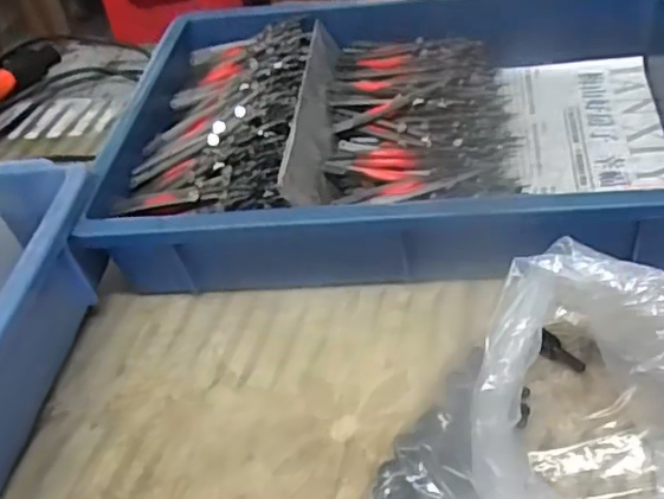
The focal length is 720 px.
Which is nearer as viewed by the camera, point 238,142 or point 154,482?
point 154,482

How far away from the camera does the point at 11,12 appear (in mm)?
2427

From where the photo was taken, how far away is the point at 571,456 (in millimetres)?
368

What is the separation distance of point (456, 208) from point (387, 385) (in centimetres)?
12.3

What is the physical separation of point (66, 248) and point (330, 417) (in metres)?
0.196

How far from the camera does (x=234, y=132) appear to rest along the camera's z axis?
51.4cm

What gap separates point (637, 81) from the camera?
60.9 cm

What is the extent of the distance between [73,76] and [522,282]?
22.29 inches

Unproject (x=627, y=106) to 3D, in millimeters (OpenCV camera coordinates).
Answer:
(252, -122, 590)

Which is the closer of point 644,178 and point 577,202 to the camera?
point 577,202

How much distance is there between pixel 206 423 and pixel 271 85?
0.264 m

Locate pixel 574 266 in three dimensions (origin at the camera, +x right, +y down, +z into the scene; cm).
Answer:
(12.1, 0.8, 34.6)

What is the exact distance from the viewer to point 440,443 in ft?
1.179

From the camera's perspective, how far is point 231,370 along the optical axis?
46.7 cm

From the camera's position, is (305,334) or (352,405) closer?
(352,405)

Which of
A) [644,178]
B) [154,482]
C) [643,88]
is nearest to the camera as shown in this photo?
[154,482]

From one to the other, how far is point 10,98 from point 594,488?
0.646 metres

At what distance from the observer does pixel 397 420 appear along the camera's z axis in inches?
16.38

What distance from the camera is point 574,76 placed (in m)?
0.632

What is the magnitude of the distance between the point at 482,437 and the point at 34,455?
276 millimetres

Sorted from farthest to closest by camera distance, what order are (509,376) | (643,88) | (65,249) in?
(643,88) → (65,249) → (509,376)

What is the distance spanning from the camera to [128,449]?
0.439m

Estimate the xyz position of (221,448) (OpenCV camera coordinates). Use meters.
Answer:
(-0.062, 0.116, 0.424)
